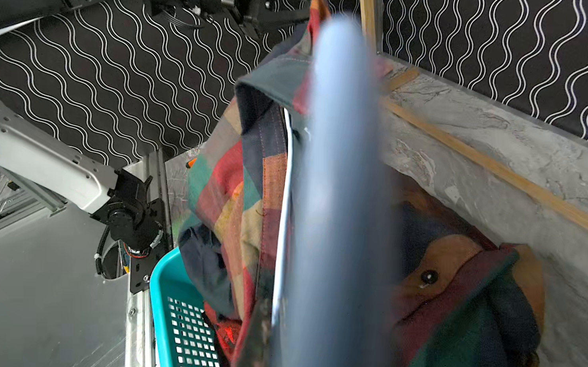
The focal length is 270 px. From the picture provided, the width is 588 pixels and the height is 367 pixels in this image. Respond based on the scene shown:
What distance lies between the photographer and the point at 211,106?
743 millimetres

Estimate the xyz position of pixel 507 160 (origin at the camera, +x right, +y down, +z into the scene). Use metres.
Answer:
(0.366, -0.039, 0.479)

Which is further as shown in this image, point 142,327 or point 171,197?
point 171,197

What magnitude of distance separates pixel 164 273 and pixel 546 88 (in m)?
0.717

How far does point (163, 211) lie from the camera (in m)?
0.564

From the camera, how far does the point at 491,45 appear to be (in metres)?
0.554

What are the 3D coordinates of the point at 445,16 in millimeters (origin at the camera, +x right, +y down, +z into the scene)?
(345, -359, 609)

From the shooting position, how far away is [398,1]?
69.8 centimetres

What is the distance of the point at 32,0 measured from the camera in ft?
0.807

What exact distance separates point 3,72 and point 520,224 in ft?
3.201

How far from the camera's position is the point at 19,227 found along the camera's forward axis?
0.650 meters

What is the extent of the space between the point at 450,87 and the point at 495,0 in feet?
0.548

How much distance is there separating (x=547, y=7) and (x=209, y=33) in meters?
0.664

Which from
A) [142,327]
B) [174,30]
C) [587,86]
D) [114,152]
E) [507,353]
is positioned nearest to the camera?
[507,353]

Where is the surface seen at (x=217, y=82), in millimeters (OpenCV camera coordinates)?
(-215, -263, 712)

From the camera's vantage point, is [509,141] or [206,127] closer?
[509,141]

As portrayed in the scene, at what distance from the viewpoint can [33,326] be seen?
467 mm

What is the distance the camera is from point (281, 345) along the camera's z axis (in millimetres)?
76

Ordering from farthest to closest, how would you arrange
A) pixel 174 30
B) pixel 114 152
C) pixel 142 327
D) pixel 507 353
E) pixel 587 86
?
pixel 114 152, pixel 174 30, pixel 587 86, pixel 142 327, pixel 507 353

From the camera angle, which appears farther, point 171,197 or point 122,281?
point 171,197

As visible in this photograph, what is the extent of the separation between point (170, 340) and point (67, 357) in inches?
10.24

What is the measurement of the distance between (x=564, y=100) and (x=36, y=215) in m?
1.195

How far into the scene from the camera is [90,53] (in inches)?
21.69
